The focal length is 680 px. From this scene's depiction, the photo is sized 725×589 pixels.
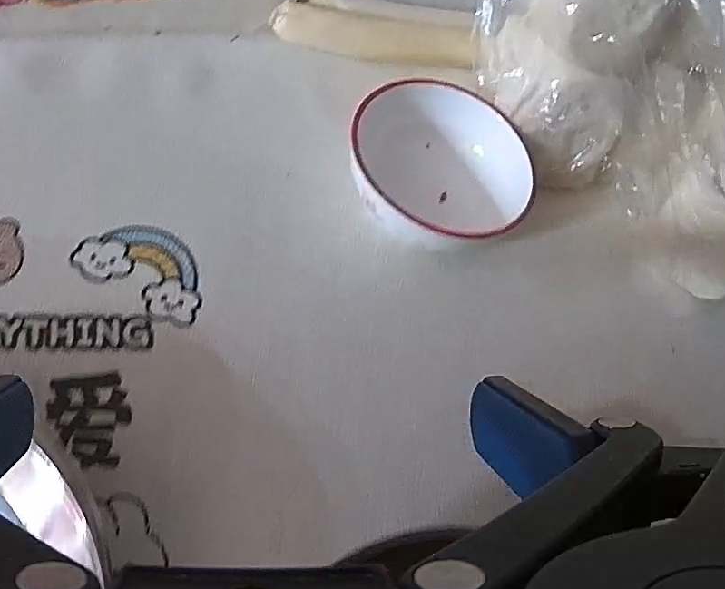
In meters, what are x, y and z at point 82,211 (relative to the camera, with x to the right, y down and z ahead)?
(-0.119, -0.034, 0.269)

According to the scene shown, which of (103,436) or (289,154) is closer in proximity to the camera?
(103,436)

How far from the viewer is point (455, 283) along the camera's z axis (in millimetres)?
305

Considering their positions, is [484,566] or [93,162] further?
[93,162]

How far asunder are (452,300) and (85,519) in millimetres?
180

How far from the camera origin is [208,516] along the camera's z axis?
231 mm

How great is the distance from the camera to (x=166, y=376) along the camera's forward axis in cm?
25.0

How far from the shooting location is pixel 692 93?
268mm

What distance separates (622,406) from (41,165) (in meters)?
0.289

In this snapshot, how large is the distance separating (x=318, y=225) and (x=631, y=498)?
0.747 ft

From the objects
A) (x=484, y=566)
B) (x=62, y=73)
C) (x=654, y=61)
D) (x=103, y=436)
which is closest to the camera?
(x=484, y=566)

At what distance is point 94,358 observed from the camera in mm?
244

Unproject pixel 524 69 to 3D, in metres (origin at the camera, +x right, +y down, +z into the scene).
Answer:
(0.078, -0.102, 0.297)

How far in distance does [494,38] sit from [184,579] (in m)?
0.295

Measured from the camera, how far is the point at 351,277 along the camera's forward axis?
0.292 m

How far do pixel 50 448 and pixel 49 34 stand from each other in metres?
0.221

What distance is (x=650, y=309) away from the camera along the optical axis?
0.331 m

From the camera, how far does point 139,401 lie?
9.55 inches

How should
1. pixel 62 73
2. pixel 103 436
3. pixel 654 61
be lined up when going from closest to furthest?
pixel 103 436 < pixel 654 61 < pixel 62 73

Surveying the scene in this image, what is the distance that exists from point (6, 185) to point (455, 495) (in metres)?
0.230

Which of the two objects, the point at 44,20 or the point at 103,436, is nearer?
the point at 103,436

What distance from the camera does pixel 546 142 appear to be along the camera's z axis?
31.7cm

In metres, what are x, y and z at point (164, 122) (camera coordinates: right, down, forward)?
(-0.092, -0.080, 0.300)
